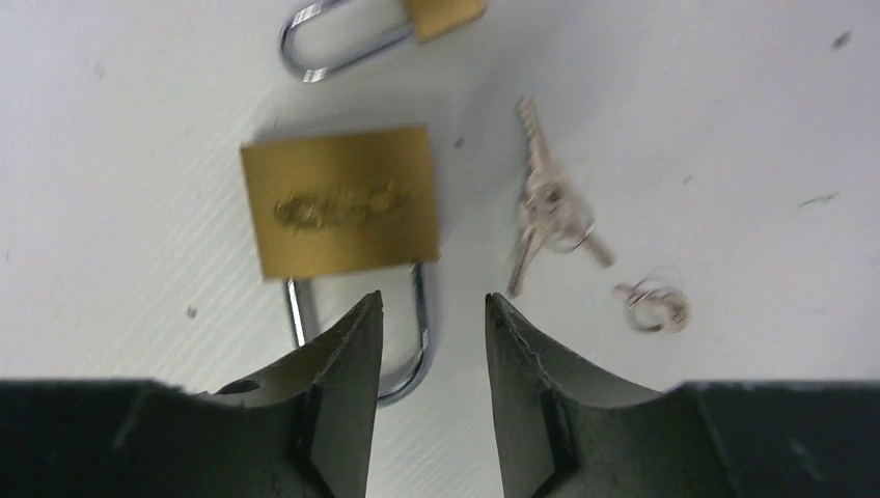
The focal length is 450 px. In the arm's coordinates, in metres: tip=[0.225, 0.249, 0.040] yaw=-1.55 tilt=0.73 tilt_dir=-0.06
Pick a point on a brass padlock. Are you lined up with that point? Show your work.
Brass padlock: pixel (435, 25)
Where the gripper would land if it went straight down: (427, 278)
Offset right in the picture ≈ 0.002 m
Offset up in the picture ≈ 0.093 m
Picture right, in the arm's axes = (cos(yaw), sin(yaw)) = (cos(-1.55), sin(-1.55)) = (0.021, -1.000)
Picture up, in the arm's axes = (-sin(yaw), cos(yaw)) = (1.000, 0.021)
Move = offset right · picture right + offset up · picture up = 0.002 · (0.021, -1.000) + 0.093 · (1.000, 0.021) = (0.093, 0.000) m
Goal = tip + move = (0.225, 0.249) + (0.093, 0.000) = (0.318, 0.249) m
Length of the move = √(0.093² + 0.000²) = 0.093 m
Lined up (within 0.02 m)? 0.093 ≥ 0.02, so no
